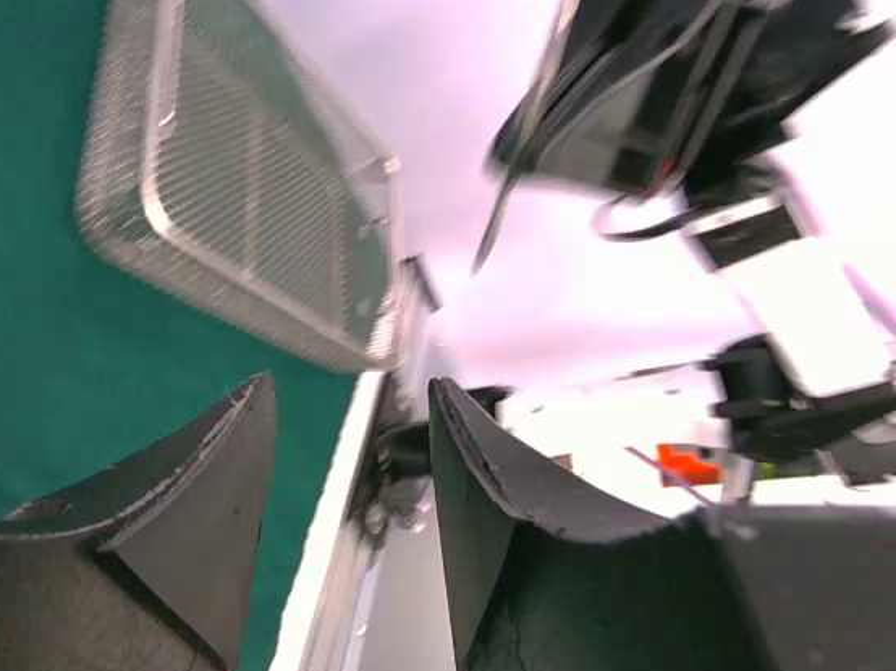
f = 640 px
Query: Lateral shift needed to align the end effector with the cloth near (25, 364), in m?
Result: Left 0.18 metres
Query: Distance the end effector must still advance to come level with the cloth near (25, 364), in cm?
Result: 11 centimetres
